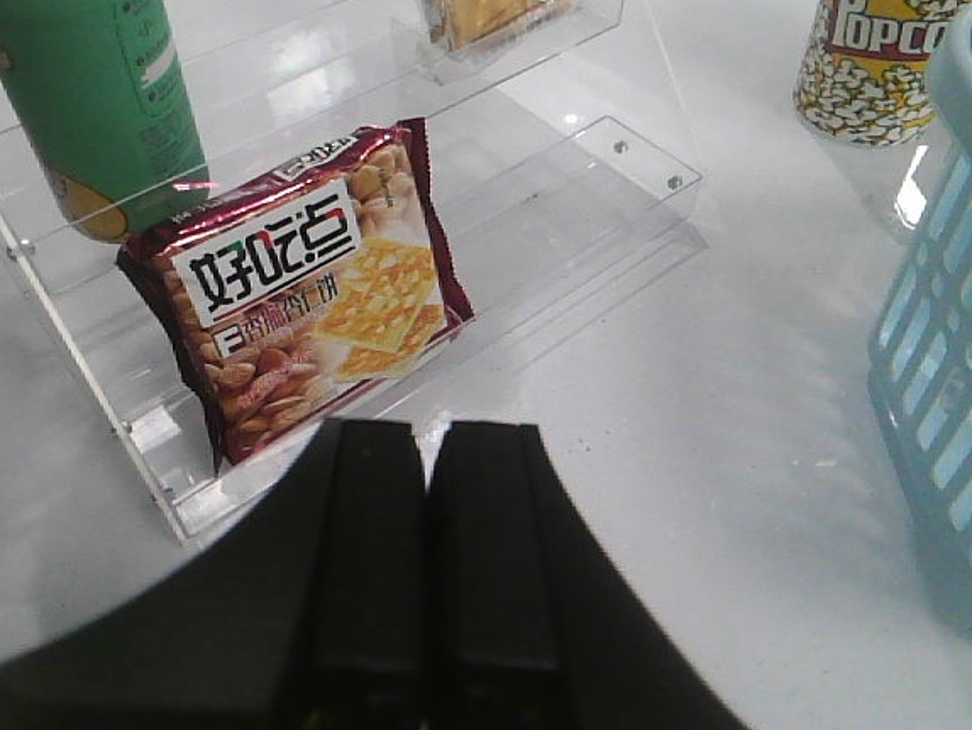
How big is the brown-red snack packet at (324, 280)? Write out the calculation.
True size ≈ 13.6 cm
Endpoints: (177, 353), (440, 224)
Apparent size = sqrt((440 - 177)^2 + (353 - 224)^2) = 293 px
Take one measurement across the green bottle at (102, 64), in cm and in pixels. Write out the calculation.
True size ≈ 6.2 cm
Endpoints: (7, 91), (173, 45)
Apparent size = sqrt((173 - 7)^2 + (91 - 45)^2) = 172 px
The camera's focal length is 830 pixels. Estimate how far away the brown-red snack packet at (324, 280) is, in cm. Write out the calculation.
Distance = focal length * true size / apparent size = 830 * 13.6 / 293 = 38.5 cm
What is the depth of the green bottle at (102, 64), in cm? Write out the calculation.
Distance = focal length * true size / apparent size = 830 * 6.2 / 172 = 29.9 cm
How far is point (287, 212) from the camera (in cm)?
34.4
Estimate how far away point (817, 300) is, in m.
0.468
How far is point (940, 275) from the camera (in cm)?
35.1
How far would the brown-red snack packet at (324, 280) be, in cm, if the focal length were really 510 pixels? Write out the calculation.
Distance = focal length * true size / apparent size = 510 * 13.6 / 293 = 23.7 cm
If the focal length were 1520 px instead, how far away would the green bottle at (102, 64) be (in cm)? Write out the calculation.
Distance = focal length * true size / apparent size = 1520 * 6.2 / 172 = 54.8 cm
